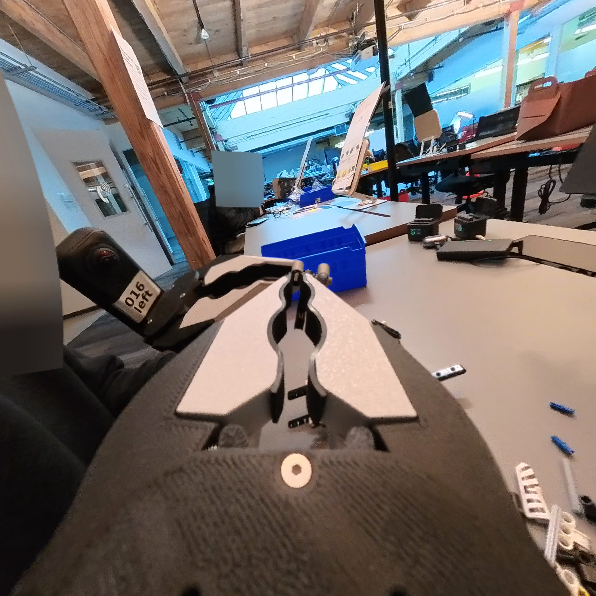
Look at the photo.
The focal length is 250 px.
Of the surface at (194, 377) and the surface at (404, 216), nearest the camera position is the surface at (194, 377).
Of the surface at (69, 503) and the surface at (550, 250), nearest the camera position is the surface at (69, 503).
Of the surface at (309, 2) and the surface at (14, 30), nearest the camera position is the surface at (14, 30).
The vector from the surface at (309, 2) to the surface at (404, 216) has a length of 555 centimeters.
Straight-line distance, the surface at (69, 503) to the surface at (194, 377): 24 centimeters.
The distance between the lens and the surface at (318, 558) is 4 centimeters.
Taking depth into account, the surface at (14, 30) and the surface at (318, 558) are 548 centimeters apart.
